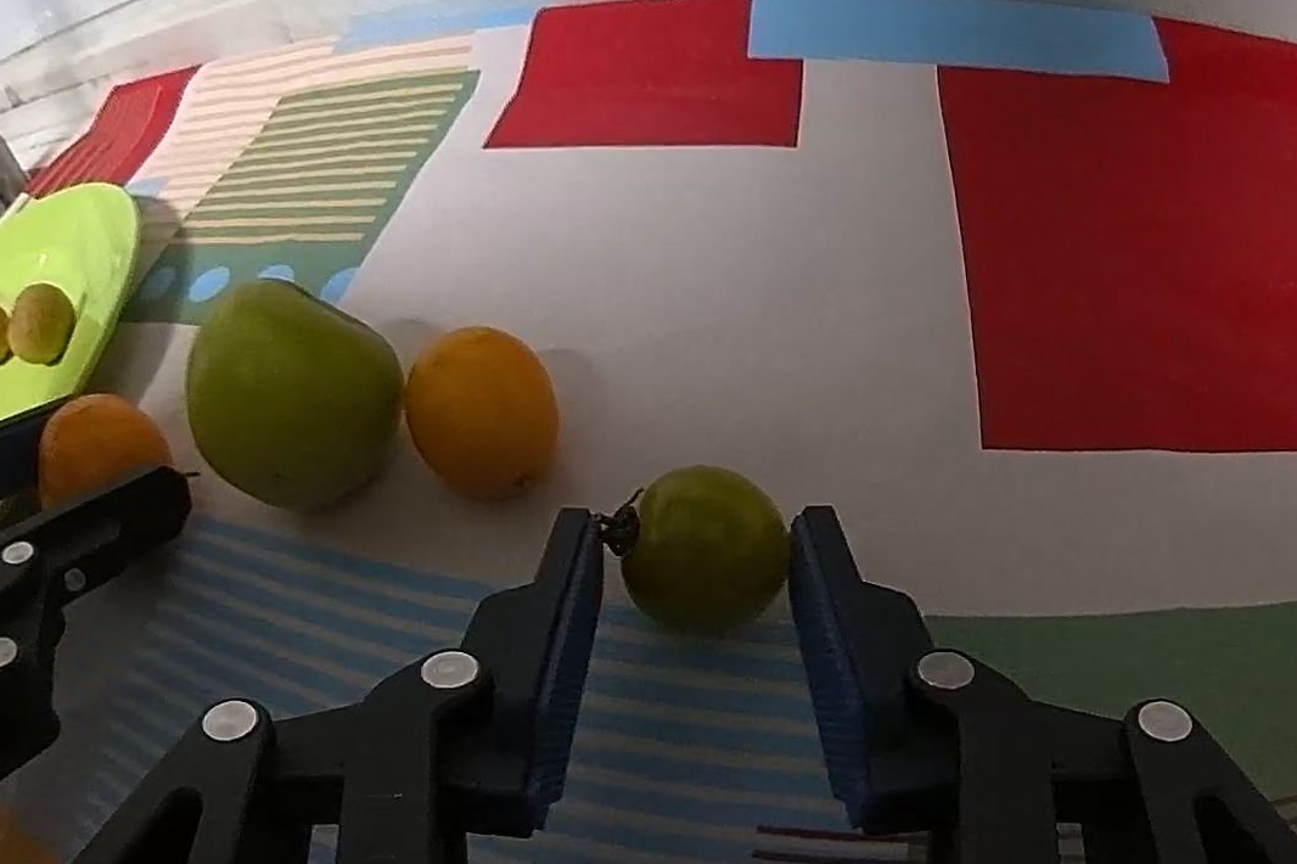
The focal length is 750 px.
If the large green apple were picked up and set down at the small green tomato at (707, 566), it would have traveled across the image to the right.
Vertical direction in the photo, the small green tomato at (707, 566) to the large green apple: up.
